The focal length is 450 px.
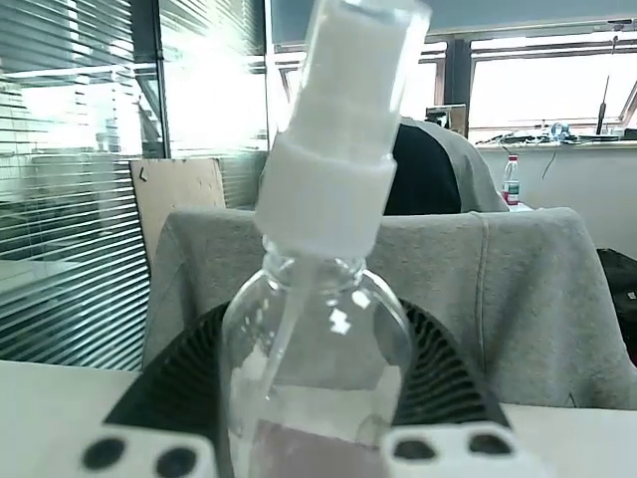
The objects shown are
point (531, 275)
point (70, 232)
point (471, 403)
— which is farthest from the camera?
point (70, 232)

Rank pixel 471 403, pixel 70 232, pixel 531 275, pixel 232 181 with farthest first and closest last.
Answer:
pixel 232 181 → pixel 70 232 → pixel 531 275 → pixel 471 403

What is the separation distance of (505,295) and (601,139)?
5.667ft

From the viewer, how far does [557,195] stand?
1832 mm

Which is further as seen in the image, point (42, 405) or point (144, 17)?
point (144, 17)

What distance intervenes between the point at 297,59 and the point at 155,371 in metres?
2.12

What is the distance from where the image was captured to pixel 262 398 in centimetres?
10.3

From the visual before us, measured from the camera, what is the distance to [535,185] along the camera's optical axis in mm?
1857

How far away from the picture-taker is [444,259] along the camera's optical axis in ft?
1.41

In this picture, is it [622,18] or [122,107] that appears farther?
[622,18]

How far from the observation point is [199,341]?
0.10m

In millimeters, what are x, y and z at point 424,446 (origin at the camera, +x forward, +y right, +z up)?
(74, 16, -34)

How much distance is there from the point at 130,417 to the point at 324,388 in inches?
1.59

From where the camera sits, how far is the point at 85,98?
1.11 m

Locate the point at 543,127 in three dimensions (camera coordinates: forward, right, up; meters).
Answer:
(1.908, 0.915, 0.471)

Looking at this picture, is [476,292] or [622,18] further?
[622,18]

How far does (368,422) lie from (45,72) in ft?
3.89

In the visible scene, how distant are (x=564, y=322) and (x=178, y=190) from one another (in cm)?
105.4

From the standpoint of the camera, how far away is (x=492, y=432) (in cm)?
7.7

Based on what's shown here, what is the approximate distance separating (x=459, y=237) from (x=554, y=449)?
195mm

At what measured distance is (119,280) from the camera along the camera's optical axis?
4.035ft

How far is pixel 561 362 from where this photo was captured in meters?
0.44

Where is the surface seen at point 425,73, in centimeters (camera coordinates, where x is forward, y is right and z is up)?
(200.0, 43.4, 73.8)
